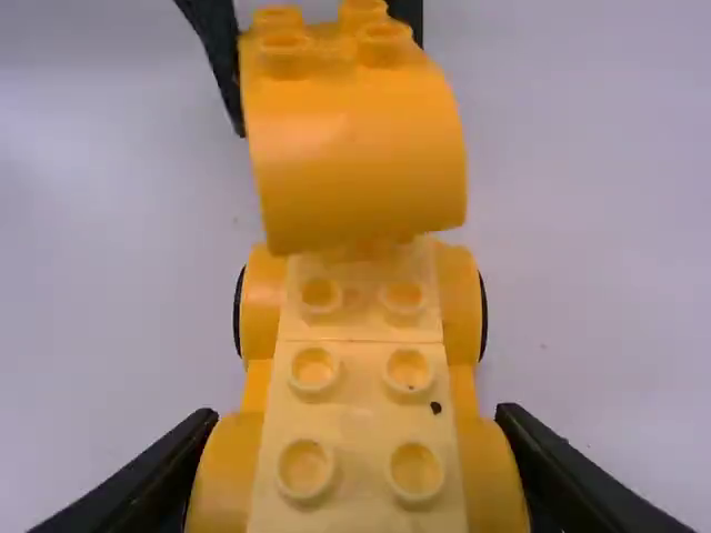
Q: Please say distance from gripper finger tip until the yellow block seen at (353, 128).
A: Approximately 6.4 centimetres.
